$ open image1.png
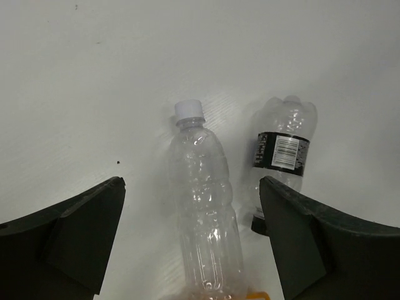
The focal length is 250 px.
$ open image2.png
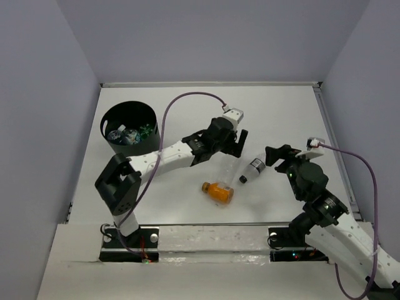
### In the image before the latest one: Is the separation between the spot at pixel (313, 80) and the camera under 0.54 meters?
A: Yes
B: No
A: Yes

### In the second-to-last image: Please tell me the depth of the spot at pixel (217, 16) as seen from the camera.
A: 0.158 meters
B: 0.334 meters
B: 0.334 meters

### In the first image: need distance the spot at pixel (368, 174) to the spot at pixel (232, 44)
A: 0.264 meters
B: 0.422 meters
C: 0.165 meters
A: 0.264 meters

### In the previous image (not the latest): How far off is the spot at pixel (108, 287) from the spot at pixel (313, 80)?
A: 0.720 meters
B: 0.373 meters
B: 0.373 meters

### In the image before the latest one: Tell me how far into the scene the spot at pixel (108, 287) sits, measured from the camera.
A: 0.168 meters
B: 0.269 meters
B: 0.269 meters

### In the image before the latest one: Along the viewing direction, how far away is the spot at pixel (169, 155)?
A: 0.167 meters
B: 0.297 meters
B: 0.297 meters

